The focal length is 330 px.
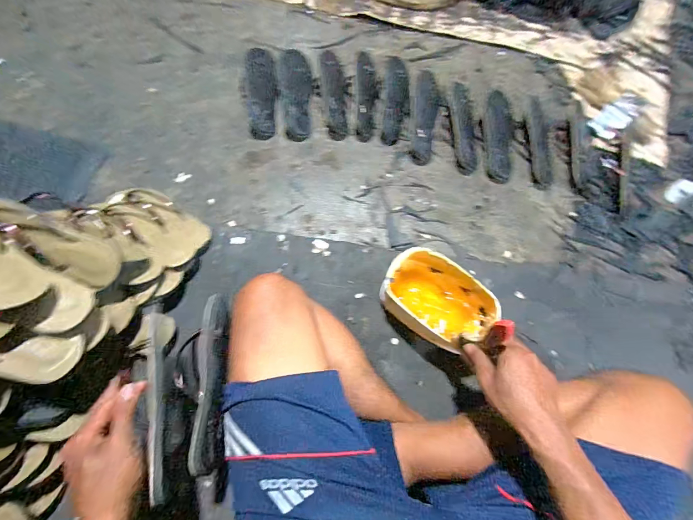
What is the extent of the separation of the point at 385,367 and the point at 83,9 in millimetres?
1216

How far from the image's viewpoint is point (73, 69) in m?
0.88

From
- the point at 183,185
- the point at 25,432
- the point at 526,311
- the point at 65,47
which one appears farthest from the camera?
the point at 65,47

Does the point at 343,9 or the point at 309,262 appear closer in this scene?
the point at 309,262

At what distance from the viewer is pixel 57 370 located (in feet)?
1.41

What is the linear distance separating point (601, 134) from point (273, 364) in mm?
887

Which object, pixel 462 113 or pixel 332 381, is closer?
pixel 332 381

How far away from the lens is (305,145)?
2.569ft

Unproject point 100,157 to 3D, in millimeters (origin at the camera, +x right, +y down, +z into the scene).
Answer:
(-551, -230, 747)

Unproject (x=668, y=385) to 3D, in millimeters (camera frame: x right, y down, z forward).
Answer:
(440, 171, 455)

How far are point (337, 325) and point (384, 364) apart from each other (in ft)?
0.48

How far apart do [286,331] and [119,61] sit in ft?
2.86

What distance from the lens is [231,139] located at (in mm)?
792

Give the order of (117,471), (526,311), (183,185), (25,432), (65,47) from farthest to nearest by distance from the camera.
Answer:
1. (65,47)
2. (183,185)
3. (526,311)
4. (25,432)
5. (117,471)

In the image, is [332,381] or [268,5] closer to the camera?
[332,381]

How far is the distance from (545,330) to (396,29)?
85.2 cm

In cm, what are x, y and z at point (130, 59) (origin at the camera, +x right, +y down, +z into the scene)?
(-55.4, -51.6, 85.6)

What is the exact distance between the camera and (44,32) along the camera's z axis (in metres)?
0.91

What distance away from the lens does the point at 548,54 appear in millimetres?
912

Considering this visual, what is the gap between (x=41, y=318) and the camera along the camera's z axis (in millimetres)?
429

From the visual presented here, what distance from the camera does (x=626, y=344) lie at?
649 mm

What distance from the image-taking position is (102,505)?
0.32m

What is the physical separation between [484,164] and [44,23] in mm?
1240
